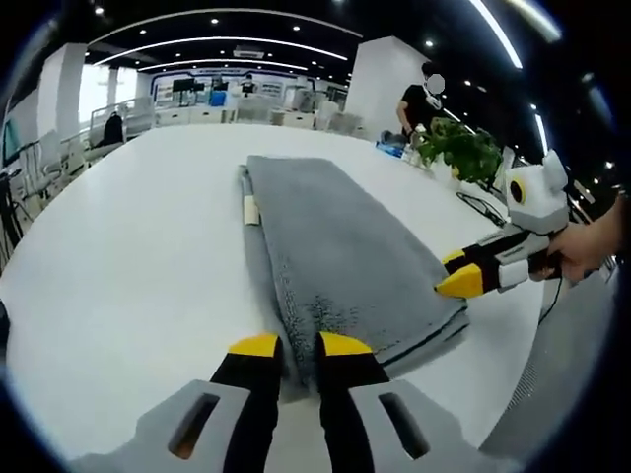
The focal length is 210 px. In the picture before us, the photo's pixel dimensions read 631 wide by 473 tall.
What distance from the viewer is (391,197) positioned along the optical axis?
0.39m

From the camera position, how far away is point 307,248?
17.5cm

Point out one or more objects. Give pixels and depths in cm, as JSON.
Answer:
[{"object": "green plant", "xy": [458, 148], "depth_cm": 58.1}, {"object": "grey towel", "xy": [335, 236], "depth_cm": 19.7}, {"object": "white table", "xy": [128, 256], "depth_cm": 14.3}, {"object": "standing person", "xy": [419, 103], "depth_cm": 132.3}]

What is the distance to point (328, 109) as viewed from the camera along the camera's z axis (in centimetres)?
284.2

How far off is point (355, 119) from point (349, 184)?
2.89 m

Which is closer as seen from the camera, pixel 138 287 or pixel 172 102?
pixel 138 287

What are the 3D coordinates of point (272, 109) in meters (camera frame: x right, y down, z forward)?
(-0.450, -1.672, 2.303)

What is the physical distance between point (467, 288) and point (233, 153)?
49.2cm

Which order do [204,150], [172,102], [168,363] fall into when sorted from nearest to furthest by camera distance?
[168,363]
[204,150]
[172,102]

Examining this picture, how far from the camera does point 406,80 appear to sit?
2.24 meters

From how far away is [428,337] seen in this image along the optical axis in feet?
0.41

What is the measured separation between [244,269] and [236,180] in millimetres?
193

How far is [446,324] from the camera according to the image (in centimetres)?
13.4

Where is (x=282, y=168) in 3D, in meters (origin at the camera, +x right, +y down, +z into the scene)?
(-0.039, -0.110, 0.314)

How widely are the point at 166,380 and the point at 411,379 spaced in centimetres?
16.0

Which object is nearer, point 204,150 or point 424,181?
point 204,150

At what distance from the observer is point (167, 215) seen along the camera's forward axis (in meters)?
0.20

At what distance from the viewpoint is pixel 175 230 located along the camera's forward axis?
18.8 centimetres
